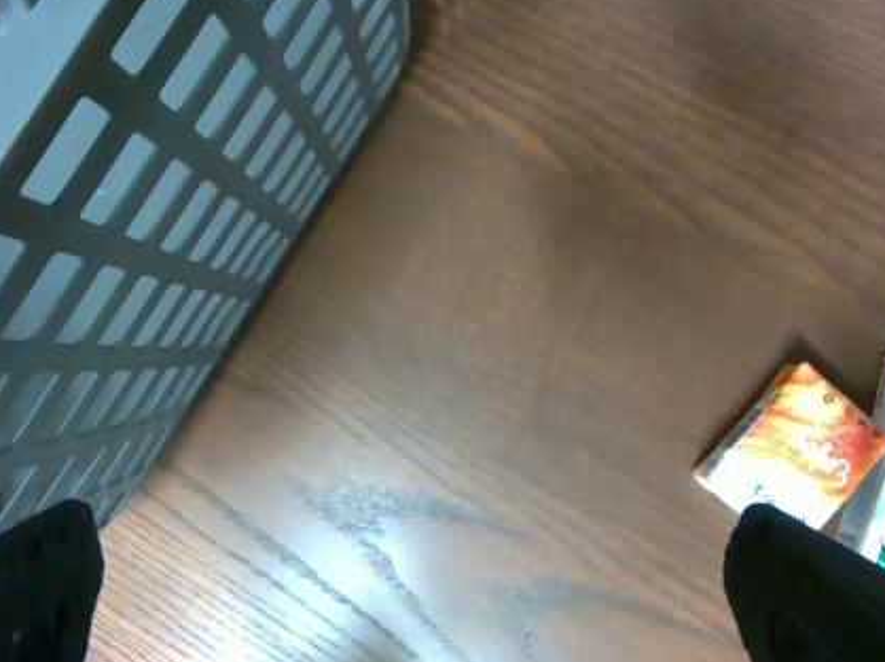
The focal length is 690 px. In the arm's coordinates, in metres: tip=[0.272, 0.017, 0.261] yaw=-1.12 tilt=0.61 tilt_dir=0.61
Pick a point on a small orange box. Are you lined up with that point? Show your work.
Small orange box: pixel (795, 457)
Spot straight below the gripper: (458, 439)
Error right in the picture: about 0.155 m
Error up in the picture: about -0.004 m
Picture right, in the arm's axes = (cos(yaw), sin(yaw)) = (cos(-1.12), sin(-1.12)) = (0.436, -0.900)
Picture up, in the arm's axes = (-sin(yaw), cos(yaw)) = (0.900, 0.436)
Move = error right * picture right + error up * picture up = 0.155 * (0.436, -0.900) + (-0.004) * (0.900, 0.436) = (0.064, -0.141) m
Target = tip + move = (0.272, 0.017) + (0.064, -0.141) = (0.336, -0.124) m
Length of the move = sqrt(0.064^2 + (-0.141)^2) = 0.155 m
Lined up (within 0.02 m)? 0.155 >= 0.02, so no
